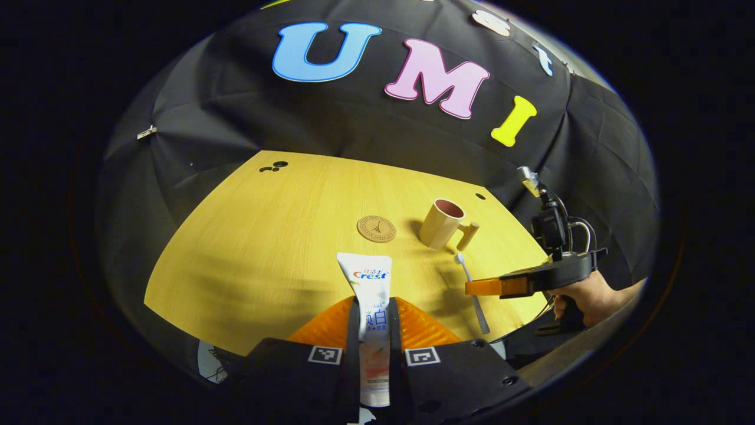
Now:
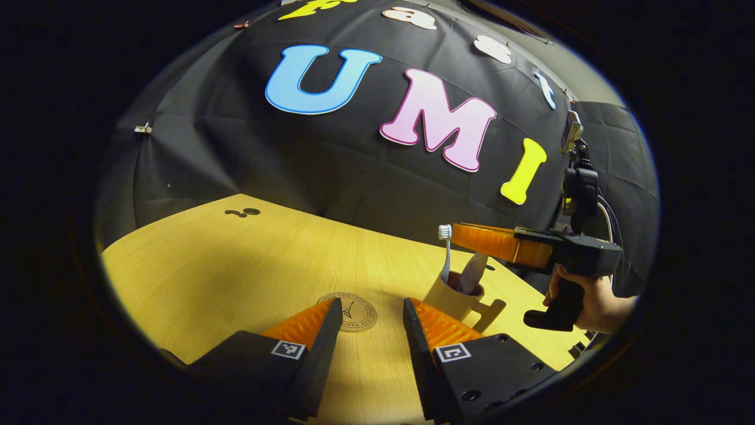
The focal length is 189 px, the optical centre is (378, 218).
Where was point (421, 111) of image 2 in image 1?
[420, 73]
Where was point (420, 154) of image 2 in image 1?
[420, 106]
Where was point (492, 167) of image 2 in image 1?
[483, 116]
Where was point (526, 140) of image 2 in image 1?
[517, 97]
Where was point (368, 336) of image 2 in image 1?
[392, 240]
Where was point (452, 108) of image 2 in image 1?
[448, 70]
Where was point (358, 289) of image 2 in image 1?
[380, 212]
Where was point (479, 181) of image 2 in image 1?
[471, 126]
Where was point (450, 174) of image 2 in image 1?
[445, 120]
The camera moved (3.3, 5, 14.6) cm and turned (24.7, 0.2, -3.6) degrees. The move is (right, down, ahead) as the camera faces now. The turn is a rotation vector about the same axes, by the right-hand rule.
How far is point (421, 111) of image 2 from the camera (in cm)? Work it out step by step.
In image 1: (420, 73)
Lens distortion: too large to triangulate
Depth by eye ≈ 47.8 cm
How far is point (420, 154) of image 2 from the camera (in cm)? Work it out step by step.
In image 1: (420, 106)
Lens distortion: too large to triangulate
Depth by eye ≈ 54.3 cm
